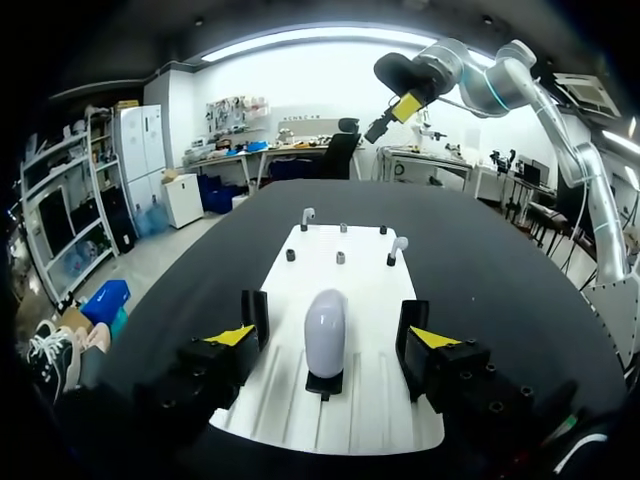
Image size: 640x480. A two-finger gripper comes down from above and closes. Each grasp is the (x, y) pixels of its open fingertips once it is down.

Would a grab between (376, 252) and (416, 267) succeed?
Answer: Yes

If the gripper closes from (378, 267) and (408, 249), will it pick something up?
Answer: Yes

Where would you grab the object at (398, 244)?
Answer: [[383, 258], [409, 257]]

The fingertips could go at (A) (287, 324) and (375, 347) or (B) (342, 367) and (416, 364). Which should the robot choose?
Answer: A

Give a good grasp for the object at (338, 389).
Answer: [[291, 342], [362, 347]]

